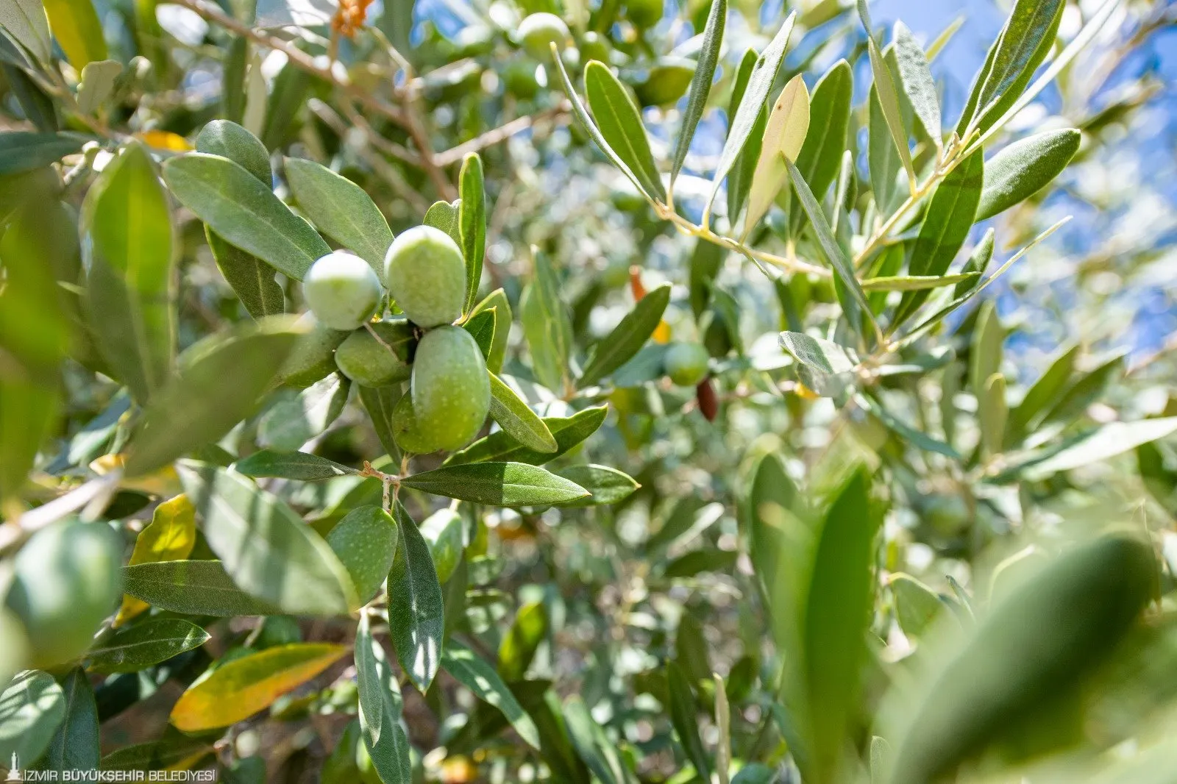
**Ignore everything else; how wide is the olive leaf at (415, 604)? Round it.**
1 cm

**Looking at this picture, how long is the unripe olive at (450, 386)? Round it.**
2 cm

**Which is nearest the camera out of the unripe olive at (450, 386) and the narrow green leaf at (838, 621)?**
the narrow green leaf

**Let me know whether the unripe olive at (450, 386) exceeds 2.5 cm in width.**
no

